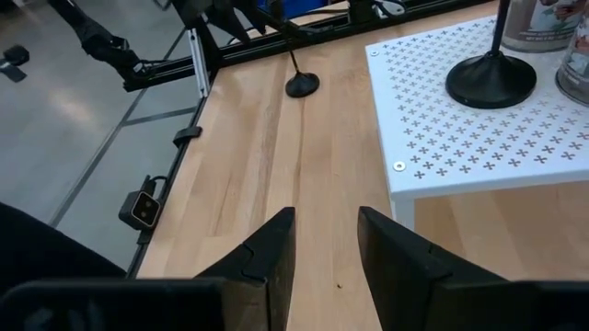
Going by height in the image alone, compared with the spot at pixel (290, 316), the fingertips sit higher.
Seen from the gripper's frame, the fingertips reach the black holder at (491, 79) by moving 0.153 m right, 0.037 m up and 0.165 m forward.
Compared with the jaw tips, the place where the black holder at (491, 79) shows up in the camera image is higher.
